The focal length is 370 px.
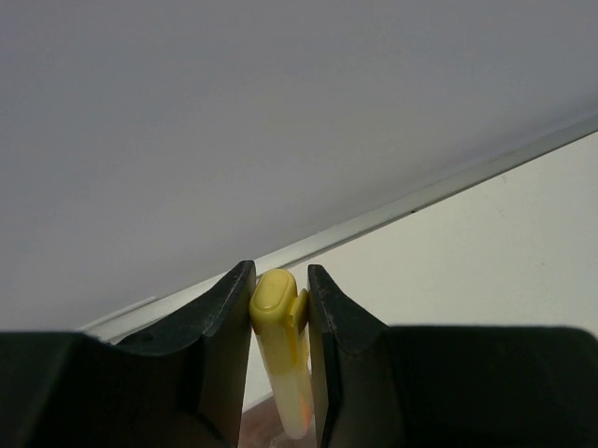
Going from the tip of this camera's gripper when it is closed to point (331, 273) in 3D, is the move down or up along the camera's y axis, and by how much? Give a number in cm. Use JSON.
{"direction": "down", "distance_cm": 2.8}

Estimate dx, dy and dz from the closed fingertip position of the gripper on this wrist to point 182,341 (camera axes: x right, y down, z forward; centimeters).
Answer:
(-1.7, 0.5, -7.7)

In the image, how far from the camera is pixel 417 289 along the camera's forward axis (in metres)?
0.362

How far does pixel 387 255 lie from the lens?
38.5 centimetres

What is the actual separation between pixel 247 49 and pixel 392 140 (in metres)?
0.186

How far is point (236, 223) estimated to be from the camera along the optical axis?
355 mm

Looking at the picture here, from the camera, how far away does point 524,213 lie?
15.65 inches

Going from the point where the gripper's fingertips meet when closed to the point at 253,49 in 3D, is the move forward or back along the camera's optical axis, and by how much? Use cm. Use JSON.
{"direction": "forward", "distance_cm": 7.1}

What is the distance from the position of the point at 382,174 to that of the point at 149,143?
24.6 cm

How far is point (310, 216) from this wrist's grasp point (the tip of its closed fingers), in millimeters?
255

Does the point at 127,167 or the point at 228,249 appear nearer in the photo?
the point at 127,167

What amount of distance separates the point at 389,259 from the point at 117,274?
268 mm

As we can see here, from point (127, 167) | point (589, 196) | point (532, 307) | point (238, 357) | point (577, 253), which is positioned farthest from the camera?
point (589, 196)

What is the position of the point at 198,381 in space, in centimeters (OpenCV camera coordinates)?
(-1.7, 2.7, 6.5)

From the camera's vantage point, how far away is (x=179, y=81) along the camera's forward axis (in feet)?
0.715

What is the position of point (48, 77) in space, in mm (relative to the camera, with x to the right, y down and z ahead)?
(-127, -79, 186)

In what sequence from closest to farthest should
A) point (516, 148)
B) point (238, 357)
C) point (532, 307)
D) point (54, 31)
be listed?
1. point (238, 357)
2. point (54, 31)
3. point (532, 307)
4. point (516, 148)

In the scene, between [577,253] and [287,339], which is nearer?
[287,339]

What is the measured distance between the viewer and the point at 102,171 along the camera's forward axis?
0.244 meters

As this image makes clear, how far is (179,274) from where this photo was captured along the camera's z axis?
0.381m

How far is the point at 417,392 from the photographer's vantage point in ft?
0.102

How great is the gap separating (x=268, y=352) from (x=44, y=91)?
0.180 metres

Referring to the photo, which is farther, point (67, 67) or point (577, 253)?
point (577, 253)

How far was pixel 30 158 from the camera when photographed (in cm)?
21.6

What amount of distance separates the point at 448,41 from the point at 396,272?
21.2 cm

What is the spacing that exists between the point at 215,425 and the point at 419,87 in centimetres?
31.0

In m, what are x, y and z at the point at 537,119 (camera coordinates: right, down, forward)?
(0.302, -0.138, 0.449)
